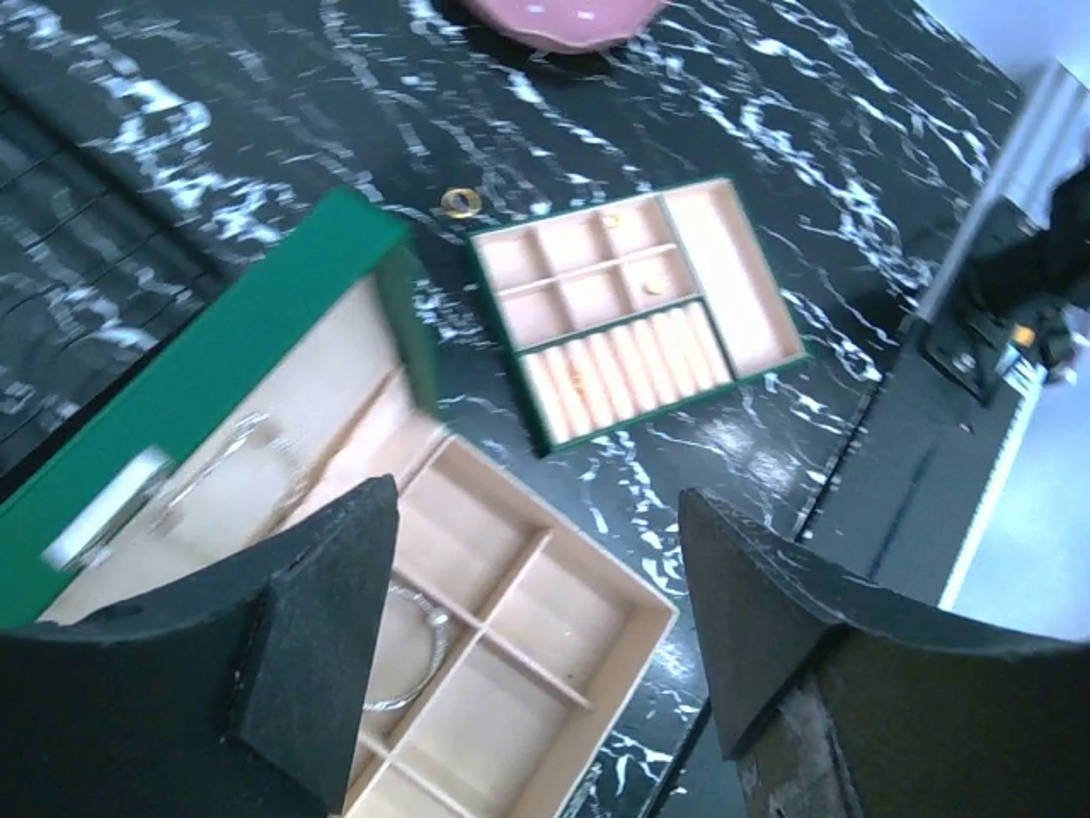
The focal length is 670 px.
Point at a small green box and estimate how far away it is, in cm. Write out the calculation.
Position in the image: (634, 307)
Endpoints: (603, 205), (674, 408)
Size in pixels = √((674 - 603)² + (408 - 205)²) = 215 px
Physical size ≈ 15.5 cm
Distance = focal length · physical size / size in pixels = 670 · 15.5 / 215 = 48.3 cm
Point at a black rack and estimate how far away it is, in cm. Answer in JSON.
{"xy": [104, 280], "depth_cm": 38.9}
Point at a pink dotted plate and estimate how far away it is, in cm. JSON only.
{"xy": [569, 26], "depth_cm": 51.3}
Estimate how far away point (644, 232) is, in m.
0.490
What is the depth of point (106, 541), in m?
0.169
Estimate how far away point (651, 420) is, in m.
0.467
